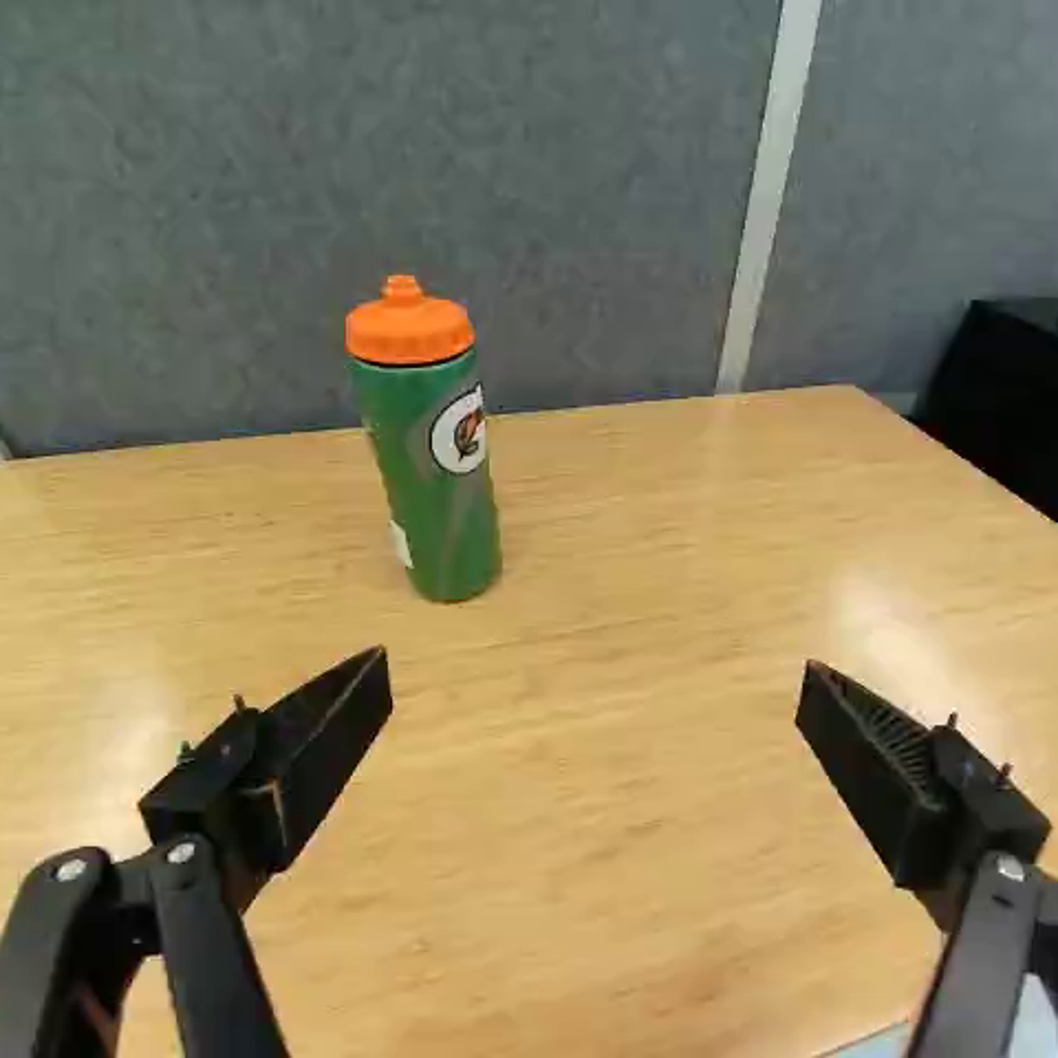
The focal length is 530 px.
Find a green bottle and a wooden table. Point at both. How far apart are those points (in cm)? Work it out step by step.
Green bottle: at (437, 486), depth ≈ 33.1 cm
Wooden table: at (620, 770), depth ≈ 30.4 cm
Gap across the image ≈ 20.3 cm
Depth gap = 33.1 − 30.4 = 2.7 cm
Straight-line distance = √(gap across the image² + depth gap²) = √(20.3² + 2.7²) = 20.5 cm
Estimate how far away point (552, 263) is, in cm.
57.1
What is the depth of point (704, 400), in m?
0.68
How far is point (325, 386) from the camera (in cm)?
59.2
